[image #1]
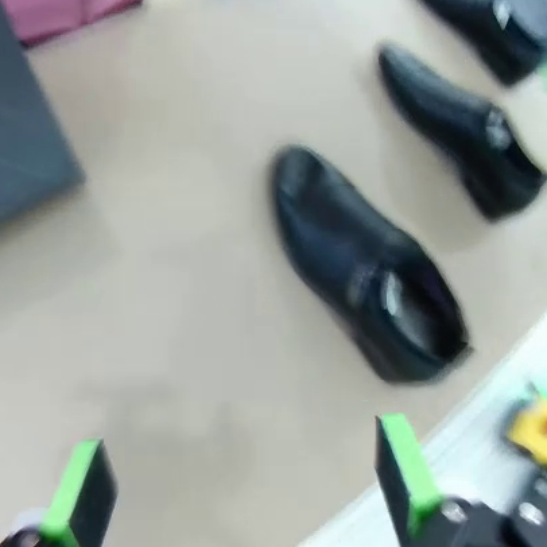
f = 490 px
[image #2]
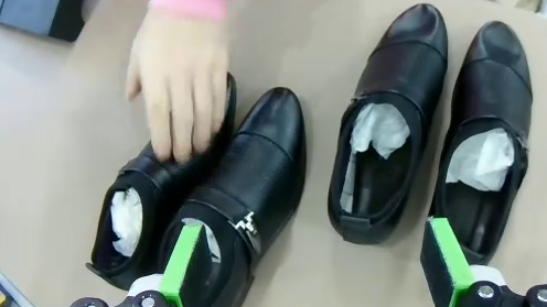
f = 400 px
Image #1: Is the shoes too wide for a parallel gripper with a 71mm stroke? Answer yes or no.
yes
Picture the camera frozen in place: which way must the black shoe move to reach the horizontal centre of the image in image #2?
left
